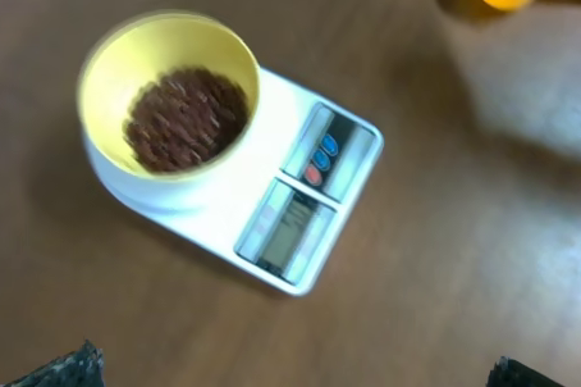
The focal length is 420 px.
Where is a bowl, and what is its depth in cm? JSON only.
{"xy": [168, 40], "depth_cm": 29.9}
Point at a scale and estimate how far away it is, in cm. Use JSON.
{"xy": [265, 212], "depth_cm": 32.0}
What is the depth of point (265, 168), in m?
0.325
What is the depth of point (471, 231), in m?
0.340
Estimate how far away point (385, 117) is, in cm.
36.2
